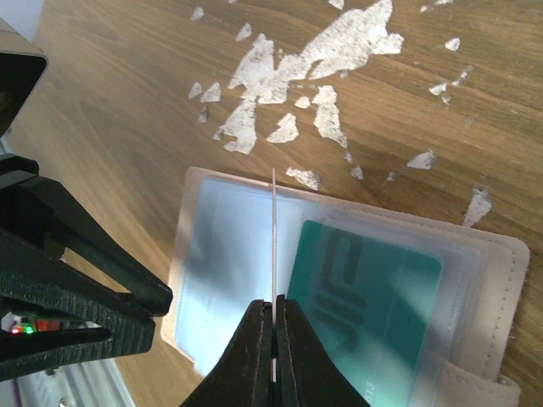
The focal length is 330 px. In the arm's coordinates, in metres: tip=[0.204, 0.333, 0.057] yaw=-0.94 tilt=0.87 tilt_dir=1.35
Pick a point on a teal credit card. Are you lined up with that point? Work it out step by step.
Teal credit card: pixel (365, 292)
Going straight down, the gripper lands at: (339, 302)
Offset right in the picture ≈ 0.011 m
Offset up in the picture ≈ 0.005 m
Picture right, in the arm's axes = (cos(yaw), sin(yaw)) = (cos(-0.94), sin(-0.94)) = (0.590, -0.808)
Picture up, in the arm's axes = (-sin(yaw), cos(yaw)) = (0.808, 0.590)
Move = offset right × picture right + offset up × picture up = 0.011 × (0.590, -0.808) + 0.005 × (0.808, 0.590) = (0.011, -0.006) m
New position = tip + move = (0.204, 0.333) + (0.011, -0.006) = (0.215, 0.327) m
Distance to move = √(0.011² + (-0.006)²) = 0.013 m
Lined up (within 0.02 m)? 0.013 < 0.02, so yes
